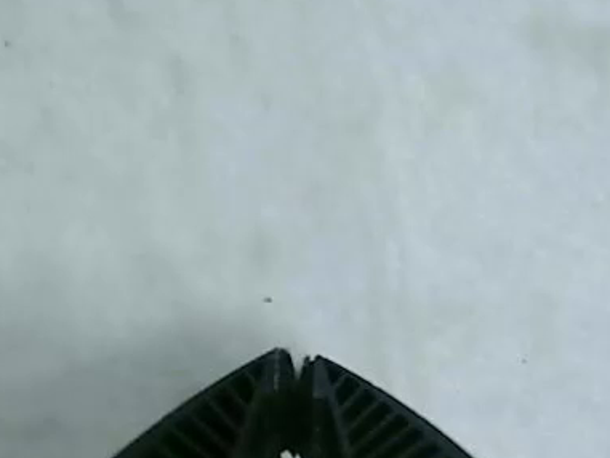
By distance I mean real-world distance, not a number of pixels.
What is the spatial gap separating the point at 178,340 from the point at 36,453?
3.0cm

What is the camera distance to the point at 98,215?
0.421 ft

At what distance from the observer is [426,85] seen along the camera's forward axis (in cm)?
13.9

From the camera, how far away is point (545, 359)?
0.138 meters

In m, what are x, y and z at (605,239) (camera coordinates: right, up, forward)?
(0.059, -0.002, 0.142)

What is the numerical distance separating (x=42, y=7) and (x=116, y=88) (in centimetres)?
1.8

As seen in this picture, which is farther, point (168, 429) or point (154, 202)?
point (154, 202)

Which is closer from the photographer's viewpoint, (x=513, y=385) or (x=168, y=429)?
(x=168, y=429)

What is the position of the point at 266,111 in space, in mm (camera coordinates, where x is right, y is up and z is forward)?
(-7, 21, 134)

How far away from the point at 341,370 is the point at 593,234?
0.196 feet

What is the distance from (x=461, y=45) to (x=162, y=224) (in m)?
0.066

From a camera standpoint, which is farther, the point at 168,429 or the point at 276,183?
the point at 276,183

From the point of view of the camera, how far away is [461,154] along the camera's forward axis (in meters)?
0.139

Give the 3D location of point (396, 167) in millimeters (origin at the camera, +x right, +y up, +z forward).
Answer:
(17, 12, 137)

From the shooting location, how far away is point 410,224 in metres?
0.136

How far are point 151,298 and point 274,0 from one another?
0.058 metres

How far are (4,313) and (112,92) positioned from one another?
0.042 metres

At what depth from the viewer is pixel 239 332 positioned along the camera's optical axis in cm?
13.0

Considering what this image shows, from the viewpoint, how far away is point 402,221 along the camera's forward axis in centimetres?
13.6

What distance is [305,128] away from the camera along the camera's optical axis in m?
0.135

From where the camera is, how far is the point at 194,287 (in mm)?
130
